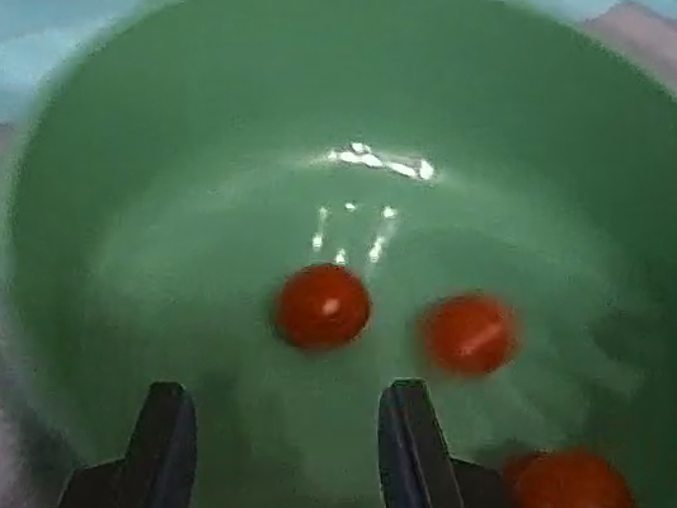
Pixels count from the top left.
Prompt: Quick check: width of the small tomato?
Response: ~30 mm

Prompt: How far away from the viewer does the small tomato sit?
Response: ~231 mm

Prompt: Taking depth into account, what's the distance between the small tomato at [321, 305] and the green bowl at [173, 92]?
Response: ~80 mm

